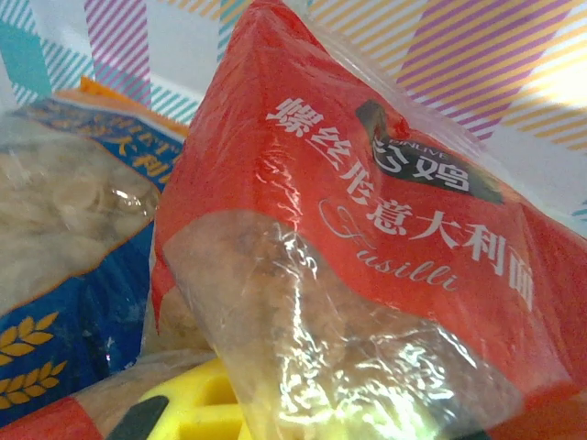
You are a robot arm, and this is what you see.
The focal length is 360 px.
Input: Which of these is closer to the viewer: point (66,257) or point (26,148)?
Output: point (66,257)
Input: Tell me the distance between point (66,257) and point (506,23). (Unit: inches)
Output: 12.0
Input: how far point (493,32) from point (44,163)
(Unit: inches)
Output: 11.7
Input: What's the as-the-crow-flies distance from point (491,72) to point (510,104)? (Unit: inches)
Output: 1.1
